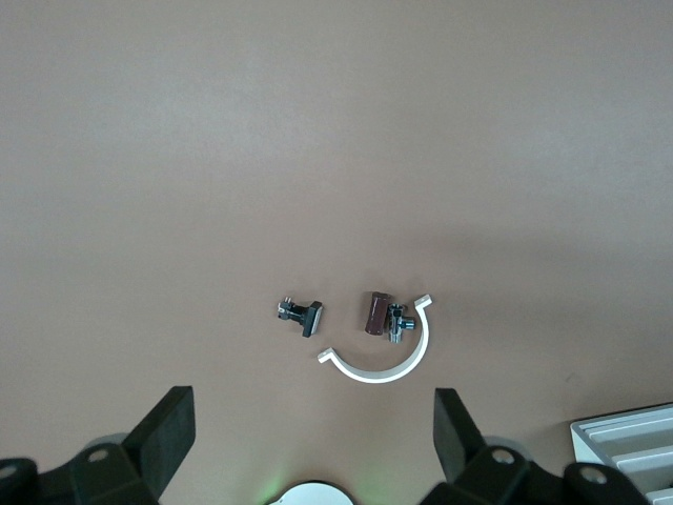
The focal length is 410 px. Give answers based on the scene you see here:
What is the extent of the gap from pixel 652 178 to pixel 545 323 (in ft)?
0.850

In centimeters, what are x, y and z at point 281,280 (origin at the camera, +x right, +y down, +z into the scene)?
(-9.1, 3.6, 63.6)

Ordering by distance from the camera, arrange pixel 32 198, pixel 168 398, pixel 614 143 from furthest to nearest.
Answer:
pixel 32 198 > pixel 614 143 > pixel 168 398

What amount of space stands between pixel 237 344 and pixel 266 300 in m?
0.091

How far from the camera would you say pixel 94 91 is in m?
0.588

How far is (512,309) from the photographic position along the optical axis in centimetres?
63.1

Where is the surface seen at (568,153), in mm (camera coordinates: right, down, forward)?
(329, -149, 582)

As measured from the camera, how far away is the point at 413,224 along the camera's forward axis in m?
0.610

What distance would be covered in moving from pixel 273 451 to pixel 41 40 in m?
0.725

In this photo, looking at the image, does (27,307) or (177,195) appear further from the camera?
(27,307)

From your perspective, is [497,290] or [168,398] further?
[497,290]

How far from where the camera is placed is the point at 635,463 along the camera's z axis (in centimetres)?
57.6

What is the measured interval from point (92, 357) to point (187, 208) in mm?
306

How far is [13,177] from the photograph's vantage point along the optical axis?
2.026 ft

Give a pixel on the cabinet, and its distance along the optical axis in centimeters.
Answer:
(626,451), 62.3 centimeters

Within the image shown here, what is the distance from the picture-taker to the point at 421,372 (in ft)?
2.159

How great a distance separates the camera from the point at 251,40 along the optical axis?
566 millimetres

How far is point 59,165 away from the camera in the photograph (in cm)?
61.2
